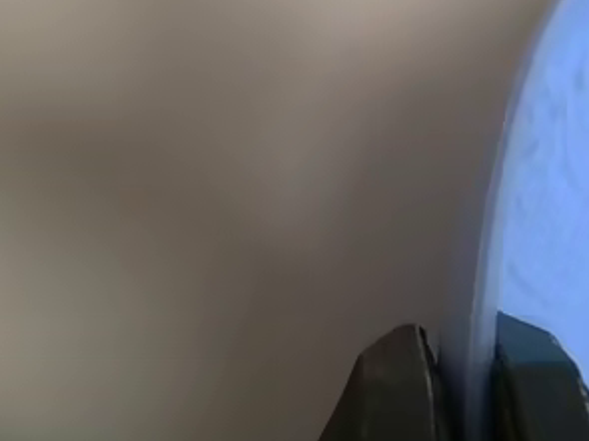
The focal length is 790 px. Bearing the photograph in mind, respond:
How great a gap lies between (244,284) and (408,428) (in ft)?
0.160

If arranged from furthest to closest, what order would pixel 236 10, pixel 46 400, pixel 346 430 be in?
pixel 236 10
pixel 46 400
pixel 346 430

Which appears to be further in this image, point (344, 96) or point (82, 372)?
point (344, 96)

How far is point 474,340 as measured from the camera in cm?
7.8

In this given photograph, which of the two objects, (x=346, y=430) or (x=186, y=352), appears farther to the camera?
(x=186, y=352)

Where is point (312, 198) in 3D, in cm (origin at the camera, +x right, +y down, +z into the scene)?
(0.3, -0.3, 12.2)

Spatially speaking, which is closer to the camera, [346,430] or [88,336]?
[346,430]

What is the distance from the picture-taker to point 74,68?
4.69 inches

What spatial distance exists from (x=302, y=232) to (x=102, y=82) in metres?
0.036

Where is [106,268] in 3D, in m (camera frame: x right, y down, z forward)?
(-0.025, 0.007, 0.109)

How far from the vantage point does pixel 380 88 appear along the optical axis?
0.443 ft

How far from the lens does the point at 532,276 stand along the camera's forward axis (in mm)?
111

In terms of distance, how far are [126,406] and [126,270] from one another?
19 millimetres

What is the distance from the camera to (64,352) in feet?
0.339

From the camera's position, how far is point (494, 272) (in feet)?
0.280

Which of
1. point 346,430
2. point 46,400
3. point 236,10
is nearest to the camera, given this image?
point 346,430

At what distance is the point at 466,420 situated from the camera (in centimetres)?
7.4

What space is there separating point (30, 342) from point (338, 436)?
5.0cm

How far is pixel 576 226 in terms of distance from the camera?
0.119 m

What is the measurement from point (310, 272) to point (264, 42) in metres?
0.040

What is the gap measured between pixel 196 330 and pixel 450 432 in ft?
0.147

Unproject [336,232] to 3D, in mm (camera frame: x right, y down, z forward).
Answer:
(7, 2, 121)

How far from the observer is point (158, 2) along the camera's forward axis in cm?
12.7
